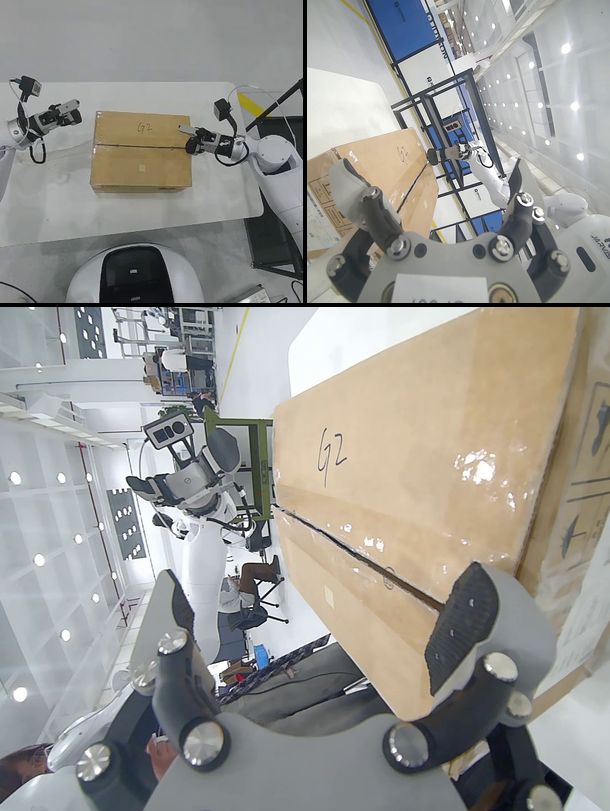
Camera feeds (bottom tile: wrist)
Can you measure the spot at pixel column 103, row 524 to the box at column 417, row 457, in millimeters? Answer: 7506mm
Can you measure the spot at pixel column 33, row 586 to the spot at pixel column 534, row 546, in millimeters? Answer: 6133mm
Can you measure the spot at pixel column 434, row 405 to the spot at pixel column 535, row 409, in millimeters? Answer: 47mm
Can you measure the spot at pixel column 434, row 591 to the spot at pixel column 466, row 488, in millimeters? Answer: 53mm
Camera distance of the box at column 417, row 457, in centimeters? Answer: 13.0cm
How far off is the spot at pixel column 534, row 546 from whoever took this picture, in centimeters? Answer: 8.9cm
